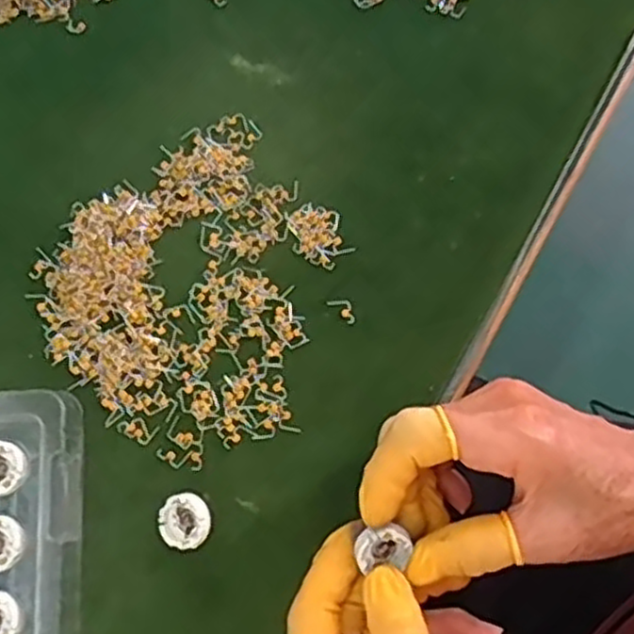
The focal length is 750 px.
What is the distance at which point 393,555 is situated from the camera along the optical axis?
296 millimetres

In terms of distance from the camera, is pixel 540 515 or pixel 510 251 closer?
pixel 540 515

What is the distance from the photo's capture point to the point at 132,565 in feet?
1.078

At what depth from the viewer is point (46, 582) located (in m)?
0.308

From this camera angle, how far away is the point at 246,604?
32.5cm

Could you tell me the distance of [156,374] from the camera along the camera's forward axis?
0.349 meters

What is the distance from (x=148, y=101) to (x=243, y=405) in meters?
0.163

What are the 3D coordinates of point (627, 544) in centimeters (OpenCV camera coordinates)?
(12.0, 8.8, 28.9)

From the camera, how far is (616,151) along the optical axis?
3.866 feet

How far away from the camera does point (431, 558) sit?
28.9cm

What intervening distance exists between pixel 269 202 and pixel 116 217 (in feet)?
0.243

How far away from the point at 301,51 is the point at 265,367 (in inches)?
6.56

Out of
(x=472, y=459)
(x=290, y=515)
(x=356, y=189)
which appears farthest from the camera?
(x=356, y=189)

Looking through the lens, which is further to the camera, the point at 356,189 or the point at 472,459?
the point at 356,189

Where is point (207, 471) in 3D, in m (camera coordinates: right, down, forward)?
(-0.049, 0.069, 0.339)

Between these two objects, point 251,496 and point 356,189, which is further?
point 356,189

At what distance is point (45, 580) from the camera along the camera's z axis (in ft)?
1.013

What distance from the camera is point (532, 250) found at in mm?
369

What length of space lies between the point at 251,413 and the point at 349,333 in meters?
0.059

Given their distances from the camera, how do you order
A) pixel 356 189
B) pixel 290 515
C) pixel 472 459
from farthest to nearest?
pixel 356 189
pixel 290 515
pixel 472 459

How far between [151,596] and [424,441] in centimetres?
14.2

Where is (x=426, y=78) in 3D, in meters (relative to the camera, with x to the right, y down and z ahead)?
(0.056, -0.123, 0.389)

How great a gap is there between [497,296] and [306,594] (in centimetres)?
16.3
